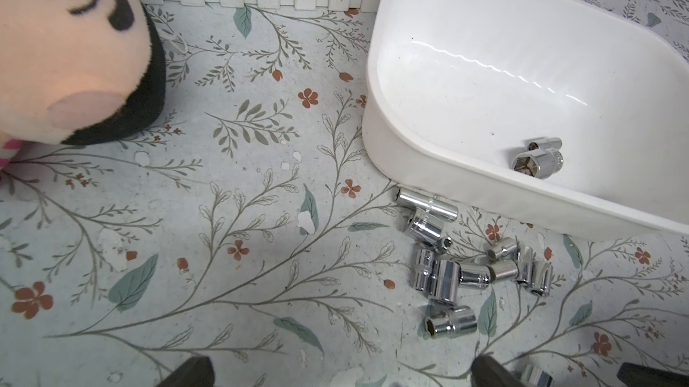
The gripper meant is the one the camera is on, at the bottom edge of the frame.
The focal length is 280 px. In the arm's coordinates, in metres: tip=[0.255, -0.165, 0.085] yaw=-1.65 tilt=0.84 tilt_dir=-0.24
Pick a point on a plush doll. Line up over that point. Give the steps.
Plush doll: pixel (66, 61)
Spot straight below the gripper: (325, 349)
Gap right in the image: about -0.117 m
Gap up in the image: about 0.110 m
Image right, in the arm's axes = (cos(yaw), sin(yaw)) = (cos(-1.65), sin(-1.65)) = (-0.079, -0.997)
Image up, in the arm's axes = (-sin(yaw), cos(yaw)) = (0.997, -0.079)
Move = gap right * image right + gap up * image up = -0.117 * (-0.079, -0.997) + 0.110 * (0.997, -0.079) = (0.119, 0.108) m
Target = tip + move = (0.255, -0.165) + (0.119, 0.108) = (0.374, -0.057) m
Distance to move = sqrt(0.119^2 + 0.108^2) = 0.161 m
Already lined up (within 0.02 m)? 0.161 >= 0.02, so no
